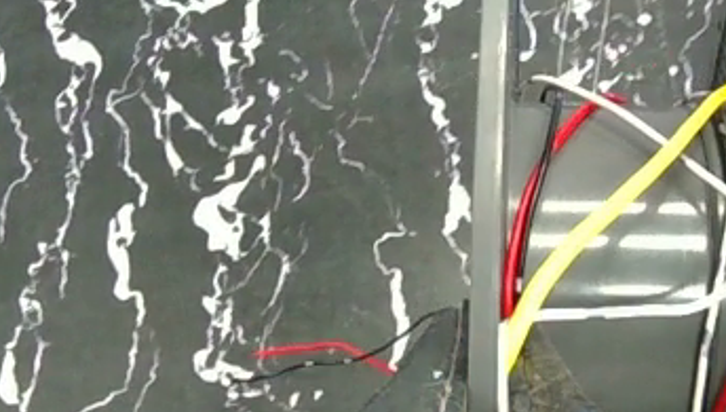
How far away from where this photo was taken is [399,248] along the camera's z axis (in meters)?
0.478

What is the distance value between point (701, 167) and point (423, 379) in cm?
7.8

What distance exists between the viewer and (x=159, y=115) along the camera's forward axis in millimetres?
529

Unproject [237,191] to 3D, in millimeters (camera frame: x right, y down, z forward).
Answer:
(-65, -8, 505)

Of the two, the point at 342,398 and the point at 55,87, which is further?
the point at 55,87

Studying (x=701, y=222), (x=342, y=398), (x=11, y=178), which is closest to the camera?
(x=701, y=222)

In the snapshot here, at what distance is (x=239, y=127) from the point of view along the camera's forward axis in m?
0.519

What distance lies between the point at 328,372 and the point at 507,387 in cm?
36.0

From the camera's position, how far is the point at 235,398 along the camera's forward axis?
464 mm

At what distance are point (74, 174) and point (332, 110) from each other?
0.143m

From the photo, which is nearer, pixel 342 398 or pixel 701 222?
pixel 701 222

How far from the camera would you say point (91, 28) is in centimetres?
55.7

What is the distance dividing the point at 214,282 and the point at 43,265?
0.092 m

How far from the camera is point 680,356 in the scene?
0.503ft

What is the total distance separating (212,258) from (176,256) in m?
0.019

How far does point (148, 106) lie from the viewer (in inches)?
20.95

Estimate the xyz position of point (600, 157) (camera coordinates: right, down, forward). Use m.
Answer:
(0.046, -0.009, 0.171)

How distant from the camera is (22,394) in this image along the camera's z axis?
1.584 feet

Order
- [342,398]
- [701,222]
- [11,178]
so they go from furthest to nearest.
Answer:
[11,178]
[342,398]
[701,222]

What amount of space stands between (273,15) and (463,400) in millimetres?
460

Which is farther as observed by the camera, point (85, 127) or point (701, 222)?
point (85, 127)

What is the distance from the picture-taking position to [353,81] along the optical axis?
0.519 m

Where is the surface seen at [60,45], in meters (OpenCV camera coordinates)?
(-0.170, -0.092, 0.556)
